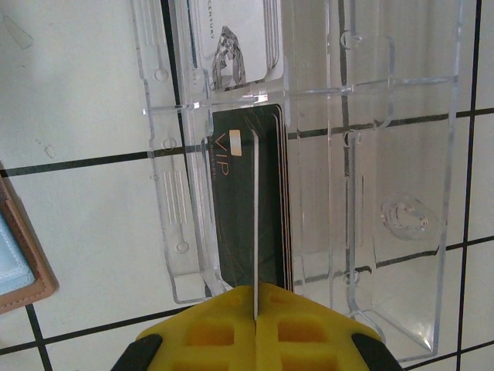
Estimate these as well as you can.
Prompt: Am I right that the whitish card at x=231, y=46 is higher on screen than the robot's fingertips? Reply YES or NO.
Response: YES

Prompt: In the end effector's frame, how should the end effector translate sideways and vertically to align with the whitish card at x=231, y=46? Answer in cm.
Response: left 1 centimetre, up 7 centimetres

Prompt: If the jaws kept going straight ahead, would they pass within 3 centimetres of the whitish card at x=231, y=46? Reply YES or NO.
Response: NO

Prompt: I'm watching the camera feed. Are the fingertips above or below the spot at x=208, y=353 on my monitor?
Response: above

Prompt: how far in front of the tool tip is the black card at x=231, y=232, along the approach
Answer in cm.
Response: 5 centimetres

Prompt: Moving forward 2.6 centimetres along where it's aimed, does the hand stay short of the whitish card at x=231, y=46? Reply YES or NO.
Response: YES

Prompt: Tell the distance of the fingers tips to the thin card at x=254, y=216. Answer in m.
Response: 0.04 metres

